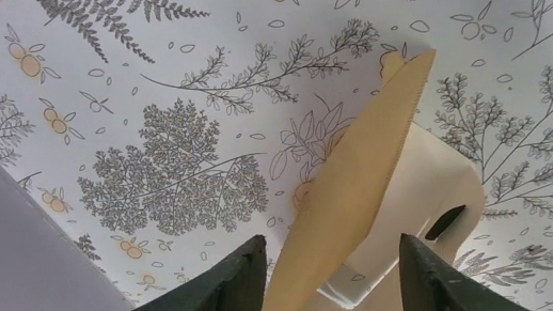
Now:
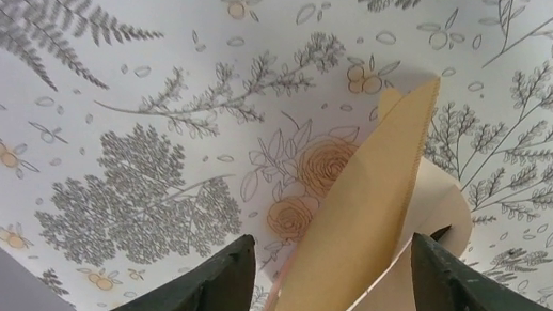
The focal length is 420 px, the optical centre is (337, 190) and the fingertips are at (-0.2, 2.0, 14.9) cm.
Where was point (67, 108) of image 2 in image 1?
[116, 80]
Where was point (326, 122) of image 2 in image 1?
[356, 106]
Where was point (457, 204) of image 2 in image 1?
[471, 191]
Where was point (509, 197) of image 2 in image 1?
[532, 192]
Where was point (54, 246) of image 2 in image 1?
[92, 212]
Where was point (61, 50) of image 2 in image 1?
[115, 25]
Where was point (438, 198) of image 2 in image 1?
[453, 181]
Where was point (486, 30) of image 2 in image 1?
[518, 23]
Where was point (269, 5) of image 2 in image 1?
out of view
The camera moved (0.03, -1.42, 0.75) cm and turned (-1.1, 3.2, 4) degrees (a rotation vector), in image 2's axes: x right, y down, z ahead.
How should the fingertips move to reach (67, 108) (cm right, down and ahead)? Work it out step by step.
Same point in image 1: (116, 80)
Lens distortion: small
Corrected for the turn = (116, 80) rotated by (1.1, -3.2, -4) degrees = (76, 85)
Shift in y = 85 − 108 = -23 px
Pixels from centre = 85 − 190 = -105 px
Depth = (focal length × move down − pixels from centre × move ahead) / shift = (420 × (-1.42) − (-105) × 0.75) / (-23) = (-596.4 − (-78.75)) / (-23) = -517.65 / (-23) = 22.5 cm
Right of the camera = (x − centre x) × depth / focal length = (67 − 337) × 22.5 / 420 = -14.5 cm
Down from the camera = (y − centre y) × depth / focal length = (108 − 190) × 22.5 / 420 = -4.4 cm
From the fingertips = (right, down, depth) − fingertips = (-14.5, -4.4, 22.5) − (-0.2, 2.0, 14.9) = (-14.3, -6.4, 7.6) cm
Between the fingers? no
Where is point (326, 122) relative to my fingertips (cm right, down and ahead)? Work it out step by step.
Same point in image 1: (356, 106)
Lens distortion: small
Corrected for the turn = (356, 106) rotated by (1.1, -3.2, -4) degrees = (326, 97)
Shift in y = 97 − 122 = -25 px
Pixels from centre = 97 − 190 = -93 px
Depth = (focal length × move down − pixels from centre × move ahead) / shift = (420 × (-1.42) − (-93) × 0.75) / (-25) = (-596.4 − (-69.75)) / (-25) = -526.65 / (-25) = 21.1 cm
Right of the camera = (x − centre x) × depth / focal length = (326 − 337) × 21.1 / 420 = -0.6 cm
Down from the camera = (y − centre y) × depth / focal length = (122 − 190) × 21.1 / 420 = -3.4 cm
From the fingertips = (right, down, depth) − fingertips = (-0.6, -3.4, 21.1) − (-0.2, 2.0, 14.9) = (-0.4, -5.4, 6.2) cm
Between the fingers? no
